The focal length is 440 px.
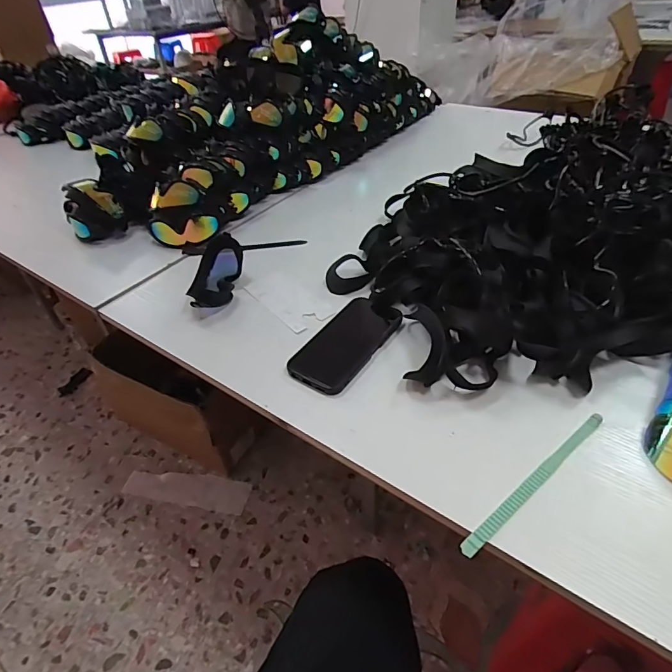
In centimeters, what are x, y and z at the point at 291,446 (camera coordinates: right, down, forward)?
(-13.2, 32.9, 130.1)

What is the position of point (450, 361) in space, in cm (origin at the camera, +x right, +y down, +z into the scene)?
(12.8, 2.8, 49.0)

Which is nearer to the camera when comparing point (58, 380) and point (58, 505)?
point (58, 505)

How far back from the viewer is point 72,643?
0.982 metres

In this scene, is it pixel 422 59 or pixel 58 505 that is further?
pixel 422 59

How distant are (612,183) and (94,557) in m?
1.355

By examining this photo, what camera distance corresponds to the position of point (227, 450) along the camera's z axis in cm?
122.8

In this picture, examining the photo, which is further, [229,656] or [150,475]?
[150,475]

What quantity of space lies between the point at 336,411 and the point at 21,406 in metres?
1.530

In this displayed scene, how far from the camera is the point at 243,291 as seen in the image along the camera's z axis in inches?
25.98

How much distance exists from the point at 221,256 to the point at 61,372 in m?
1.279

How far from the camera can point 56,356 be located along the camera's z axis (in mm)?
1667

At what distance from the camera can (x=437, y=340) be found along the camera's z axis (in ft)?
1.601

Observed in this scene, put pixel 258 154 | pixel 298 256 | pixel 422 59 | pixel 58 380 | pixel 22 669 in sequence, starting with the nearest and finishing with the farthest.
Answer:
pixel 298 256, pixel 258 154, pixel 22 669, pixel 58 380, pixel 422 59

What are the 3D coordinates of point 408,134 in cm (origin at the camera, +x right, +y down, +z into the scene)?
(19.1, -53.0, 114.9)

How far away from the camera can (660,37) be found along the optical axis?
2.047 meters

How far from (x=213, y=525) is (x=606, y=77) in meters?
2.071

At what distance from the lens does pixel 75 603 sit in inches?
41.10

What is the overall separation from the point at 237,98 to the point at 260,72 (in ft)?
0.239

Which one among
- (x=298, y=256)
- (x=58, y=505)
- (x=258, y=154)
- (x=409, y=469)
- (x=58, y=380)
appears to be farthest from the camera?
(x=58, y=380)

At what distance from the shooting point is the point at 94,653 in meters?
0.966

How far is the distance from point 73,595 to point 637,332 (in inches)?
50.55

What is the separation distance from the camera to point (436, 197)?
2.226ft
